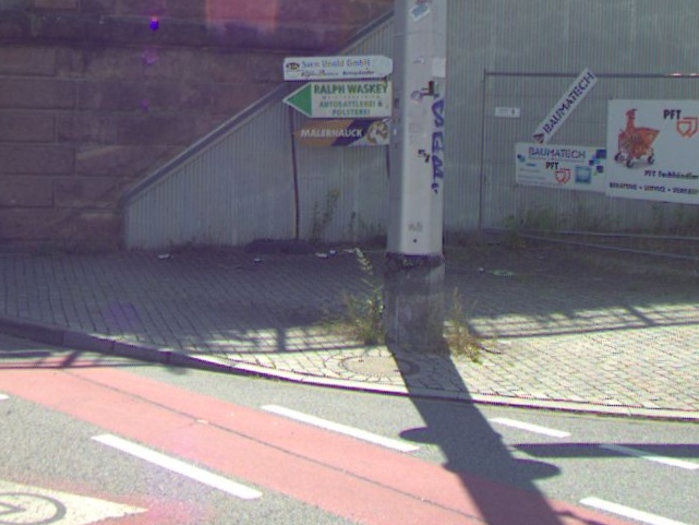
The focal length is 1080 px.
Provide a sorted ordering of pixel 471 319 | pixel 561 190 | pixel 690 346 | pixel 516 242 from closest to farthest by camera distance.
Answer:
1. pixel 690 346
2. pixel 471 319
3. pixel 516 242
4. pixel 561 190

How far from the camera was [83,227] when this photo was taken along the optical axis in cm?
1181

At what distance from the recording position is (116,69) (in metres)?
12.0

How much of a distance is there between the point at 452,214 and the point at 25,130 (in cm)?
530

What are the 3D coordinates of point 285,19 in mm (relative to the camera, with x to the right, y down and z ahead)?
(-744, -2763, 12758)

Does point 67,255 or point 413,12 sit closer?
point 67,255

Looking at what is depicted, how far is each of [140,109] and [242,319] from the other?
4193 millimetres

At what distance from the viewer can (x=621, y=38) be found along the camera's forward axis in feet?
47.4

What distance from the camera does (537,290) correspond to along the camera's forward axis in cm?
1051

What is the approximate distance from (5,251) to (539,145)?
6108 mm

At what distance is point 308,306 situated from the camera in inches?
368

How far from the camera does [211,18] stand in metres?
12.3

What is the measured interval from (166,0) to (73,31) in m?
1.20

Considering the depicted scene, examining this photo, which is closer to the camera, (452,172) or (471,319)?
(471,319)

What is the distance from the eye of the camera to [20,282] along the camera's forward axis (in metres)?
9.89

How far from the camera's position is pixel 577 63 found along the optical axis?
14254 millimetres

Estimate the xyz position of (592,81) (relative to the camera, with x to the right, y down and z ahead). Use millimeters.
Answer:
(2543, -1882, 12211)

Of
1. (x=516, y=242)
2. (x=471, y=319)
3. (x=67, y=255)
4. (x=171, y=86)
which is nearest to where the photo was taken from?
(x=471, y=319)

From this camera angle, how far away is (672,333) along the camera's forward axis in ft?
29.5

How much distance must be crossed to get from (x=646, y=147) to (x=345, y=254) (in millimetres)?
4702

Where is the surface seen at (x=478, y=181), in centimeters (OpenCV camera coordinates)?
(153, -98, 1386)

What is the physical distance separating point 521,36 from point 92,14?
212 inches
